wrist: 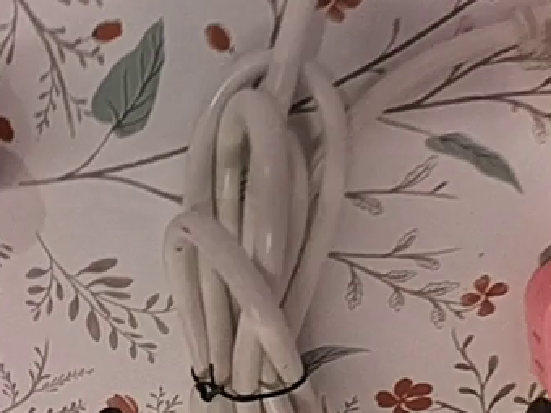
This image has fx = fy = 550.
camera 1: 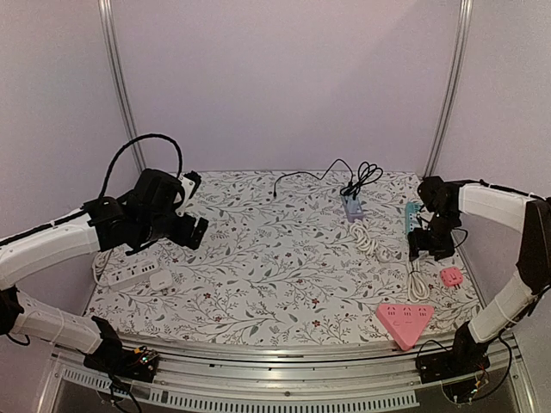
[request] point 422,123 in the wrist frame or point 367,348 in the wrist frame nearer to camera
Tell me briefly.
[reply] Point 422,123 in the wrist frame, it seems.
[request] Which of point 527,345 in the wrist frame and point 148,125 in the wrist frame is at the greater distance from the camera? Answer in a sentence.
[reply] The more distant is point 527,345 in the wrist frame.
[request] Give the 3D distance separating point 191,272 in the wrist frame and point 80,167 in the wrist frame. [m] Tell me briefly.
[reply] 0.045 m or so.
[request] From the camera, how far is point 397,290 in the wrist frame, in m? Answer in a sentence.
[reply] It's 0.167 m away.
